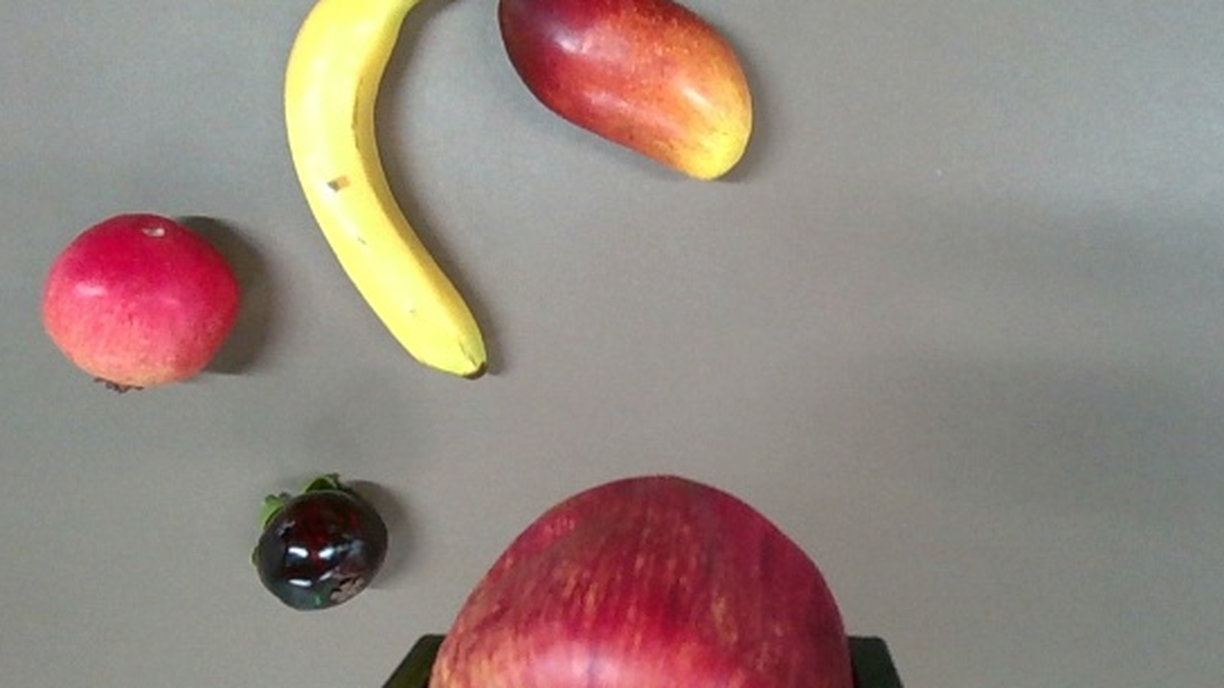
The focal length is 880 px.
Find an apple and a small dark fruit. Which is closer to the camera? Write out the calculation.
Apple: at (633, 610), depth ≈ 12.6 cm
Small dark fruit: at (322, 542), depth ≈ 42.4 cm
Comparison: 12.6 < 42.4
Closer: apple
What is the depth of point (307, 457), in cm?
46.1
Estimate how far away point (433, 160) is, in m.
0.420
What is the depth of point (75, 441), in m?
0.467
